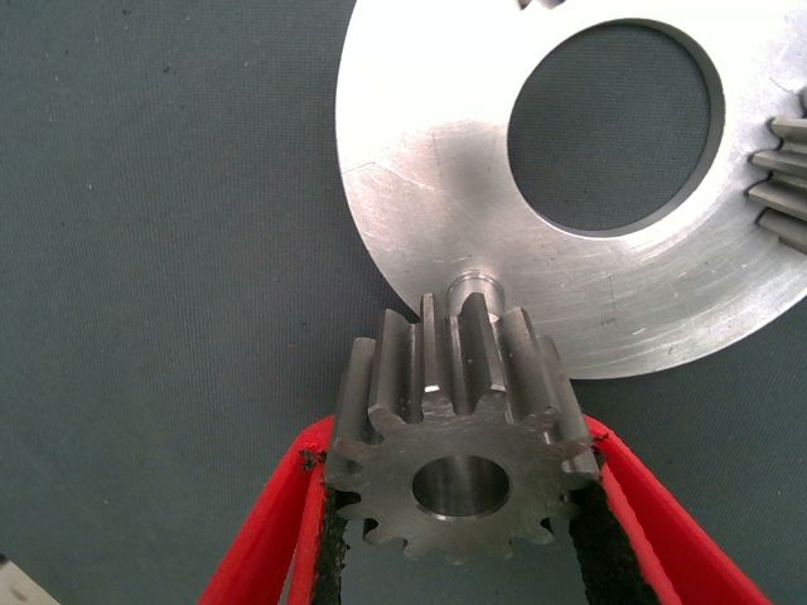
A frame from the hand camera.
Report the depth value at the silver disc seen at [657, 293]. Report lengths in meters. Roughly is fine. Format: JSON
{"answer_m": 0.13}
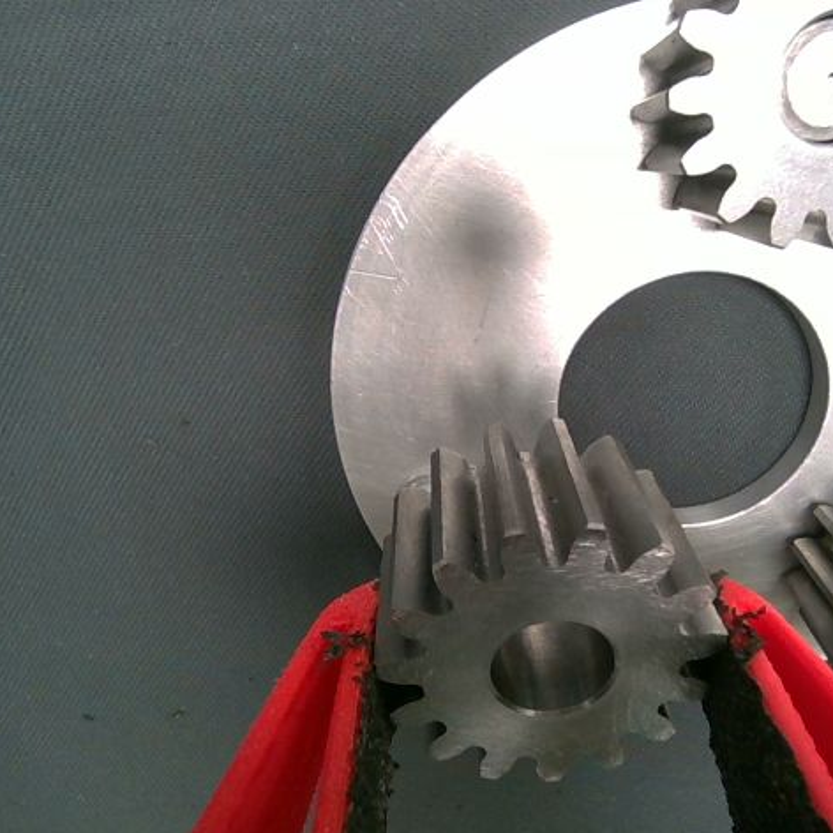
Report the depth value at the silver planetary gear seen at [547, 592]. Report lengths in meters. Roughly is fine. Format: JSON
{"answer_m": 0.08}
